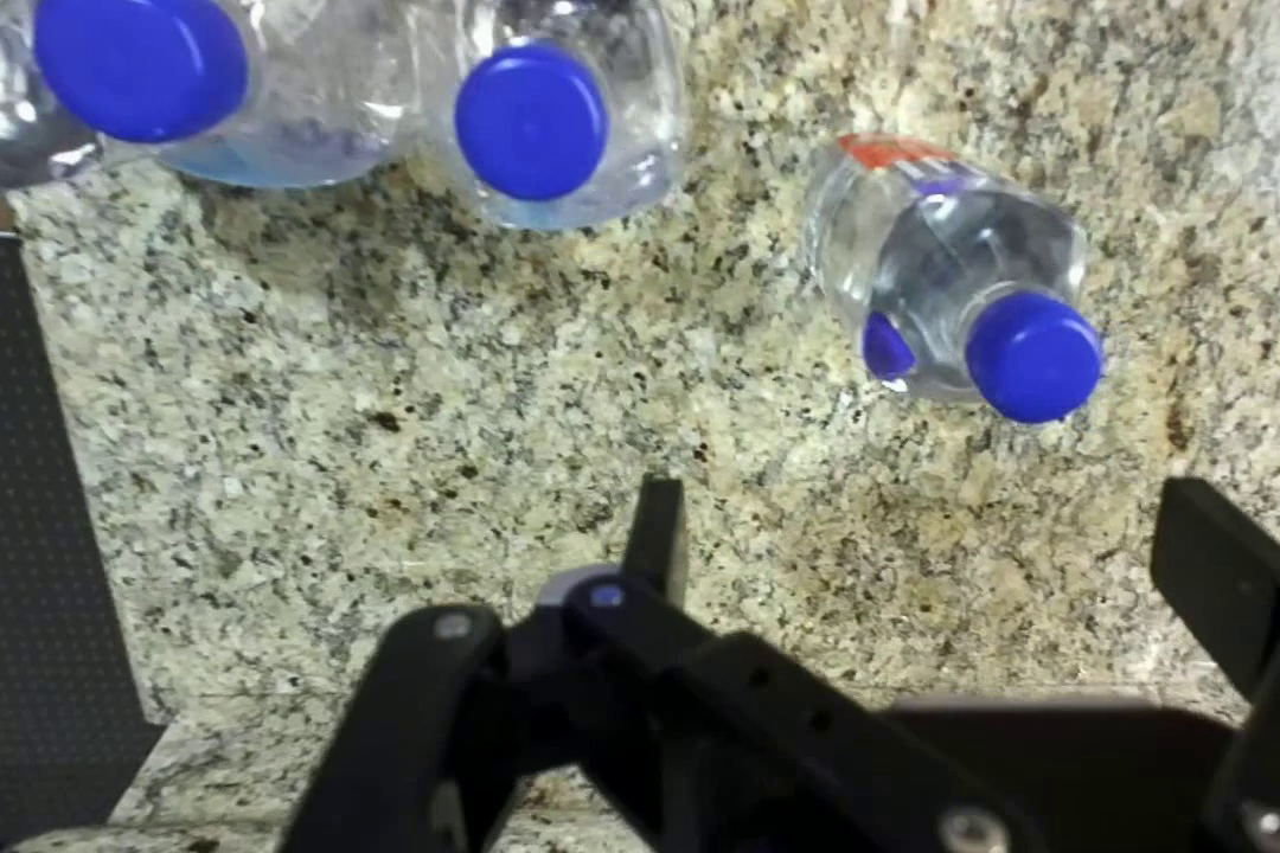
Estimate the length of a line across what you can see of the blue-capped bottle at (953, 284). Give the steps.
Physical span ≈ 6.7 cm
Opposite edges: (925, 397), (982, 170)
Span in the image = √((982 - 925)² + (397 - 170)²) = 234 px
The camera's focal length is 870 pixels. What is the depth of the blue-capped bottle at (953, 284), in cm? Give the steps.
Depth = focal length × physical span / span in the image = 870 × 6.7 / 234 = 24.9 cm
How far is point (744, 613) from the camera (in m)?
0.46
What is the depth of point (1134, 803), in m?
0.08
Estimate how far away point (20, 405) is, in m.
0.36
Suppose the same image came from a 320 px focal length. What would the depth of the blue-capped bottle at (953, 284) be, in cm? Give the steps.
Depth = focal length × physical span / span in the image = 320 × 6.7 / 234 = 9.2 cm
